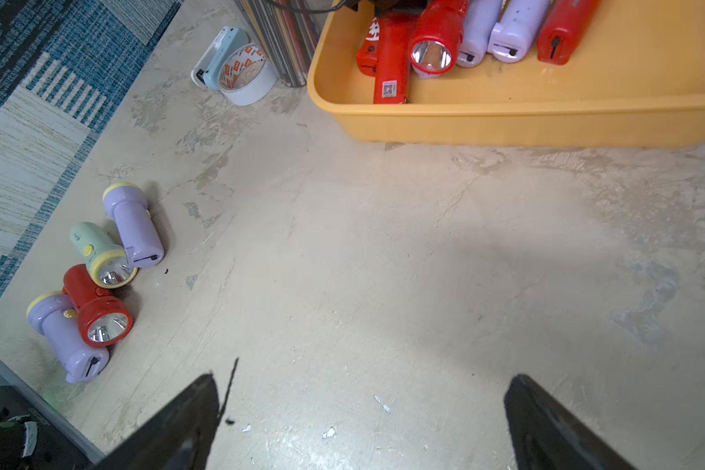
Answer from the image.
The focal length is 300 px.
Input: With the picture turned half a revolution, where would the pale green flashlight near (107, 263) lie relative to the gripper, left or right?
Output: right
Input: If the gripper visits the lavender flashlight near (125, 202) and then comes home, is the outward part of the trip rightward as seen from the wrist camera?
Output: no
